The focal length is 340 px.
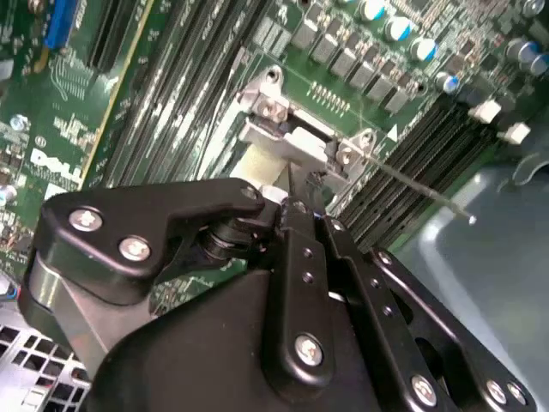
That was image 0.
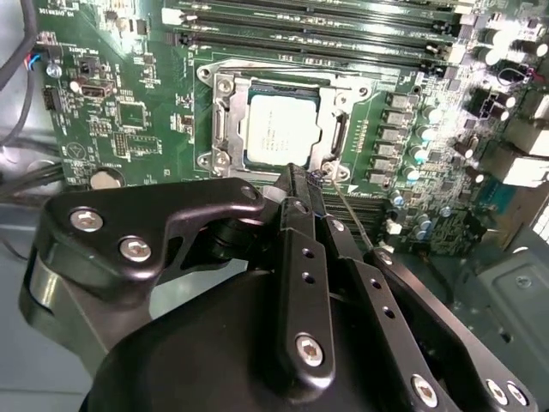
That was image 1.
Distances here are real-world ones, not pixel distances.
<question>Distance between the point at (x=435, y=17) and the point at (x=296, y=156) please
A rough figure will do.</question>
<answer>The distance of the point at (x=435, y=17) from the point at (x=296, y=156) is about 11 cm.</answer>
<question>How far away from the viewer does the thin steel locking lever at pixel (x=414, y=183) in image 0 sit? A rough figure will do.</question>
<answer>From the lens, the thin steel locking lever at pixel (x=414, y=183) in image 0 is about 19 cm away.</answer>
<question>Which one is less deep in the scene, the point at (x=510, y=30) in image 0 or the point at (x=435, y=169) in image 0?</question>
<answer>Comparing the point at (x=510, y=30) in image 0 with the point at (x=435, y=169) in image 0, the nearer to the camera is the point at (x=510, y=30) in image 0.</answer>
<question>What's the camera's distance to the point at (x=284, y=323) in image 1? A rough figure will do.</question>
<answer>From where the picture was taken, the point at (x=284, y=323) in image 1 is about 7 cm away.</answer>
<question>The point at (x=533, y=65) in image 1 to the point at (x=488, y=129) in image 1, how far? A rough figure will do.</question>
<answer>From the point at (x=533, y=65) in image 1 to the point at (x=488, y=129) in image 1 it is 4 cm.</answer>
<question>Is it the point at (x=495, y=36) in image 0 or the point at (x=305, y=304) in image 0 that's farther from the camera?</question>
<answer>Measured from the camera, the farther of the point at (x=495, y=36) in image 0 and the point at (x=305, y=304) in image 0 is the point at (x=495, y=36) in image 0.</answer>
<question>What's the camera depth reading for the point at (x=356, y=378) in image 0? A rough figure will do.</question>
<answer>Judging by eye, the point at (x=356, y=378) in image 0 is 7 cm from the camera.</answer>
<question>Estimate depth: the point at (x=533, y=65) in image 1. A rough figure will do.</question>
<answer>Relative to the camera, the point at (x=533, y=65) in image 1 sits at a depth of 19 cm.</answer>
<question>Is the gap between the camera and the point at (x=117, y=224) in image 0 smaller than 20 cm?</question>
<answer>yes</answer>
